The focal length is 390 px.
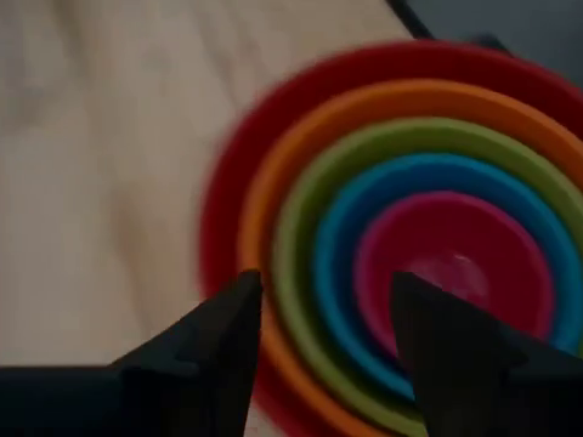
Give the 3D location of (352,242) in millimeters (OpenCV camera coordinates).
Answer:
(39, 15, 251)

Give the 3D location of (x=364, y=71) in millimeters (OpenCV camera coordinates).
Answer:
(51, -102, 270)

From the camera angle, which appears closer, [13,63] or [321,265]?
[321,265]

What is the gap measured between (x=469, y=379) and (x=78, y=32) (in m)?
0.52

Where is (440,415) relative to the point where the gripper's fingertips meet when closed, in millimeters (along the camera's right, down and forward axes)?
(18, 20, -31)

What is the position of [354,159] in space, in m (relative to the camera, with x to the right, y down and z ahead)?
(0.041, -0.039, 0.258)

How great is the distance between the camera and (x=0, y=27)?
45.0 centimetres

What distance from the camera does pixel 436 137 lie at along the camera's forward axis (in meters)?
0.26

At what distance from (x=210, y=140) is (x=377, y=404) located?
0.27 m

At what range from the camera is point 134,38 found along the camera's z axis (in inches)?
16.95

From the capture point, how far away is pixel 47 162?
1.223ft

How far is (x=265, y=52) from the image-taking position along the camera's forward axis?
410mm

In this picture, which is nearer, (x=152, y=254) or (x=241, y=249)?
(x=241, y=249)

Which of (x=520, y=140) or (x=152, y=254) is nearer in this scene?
(x=520, y=140)

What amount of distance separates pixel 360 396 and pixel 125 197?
26.3cm

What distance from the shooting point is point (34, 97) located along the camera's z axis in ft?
1.33

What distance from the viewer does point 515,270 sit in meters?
0.23

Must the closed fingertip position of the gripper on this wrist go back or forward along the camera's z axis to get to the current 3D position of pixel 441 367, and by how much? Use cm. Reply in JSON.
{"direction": "back", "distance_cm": 3.3}

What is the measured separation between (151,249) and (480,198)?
0.839 feet

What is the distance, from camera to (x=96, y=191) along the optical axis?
0.36m

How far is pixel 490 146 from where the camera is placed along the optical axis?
24.7 cm

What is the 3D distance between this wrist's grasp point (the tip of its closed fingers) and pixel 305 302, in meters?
0.12

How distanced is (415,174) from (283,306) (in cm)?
12.1

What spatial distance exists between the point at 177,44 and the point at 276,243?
29.2 cm

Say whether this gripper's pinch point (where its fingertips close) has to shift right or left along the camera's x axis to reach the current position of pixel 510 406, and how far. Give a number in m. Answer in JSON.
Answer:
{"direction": "right", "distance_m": 0.020}

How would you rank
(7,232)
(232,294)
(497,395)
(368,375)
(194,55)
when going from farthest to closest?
1. (194,55)
2. (7,232)
3. (368,375)
4. (232,294)
5. (497,395)

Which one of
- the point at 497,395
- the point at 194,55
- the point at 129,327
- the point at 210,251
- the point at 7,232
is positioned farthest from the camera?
the point at 194,55
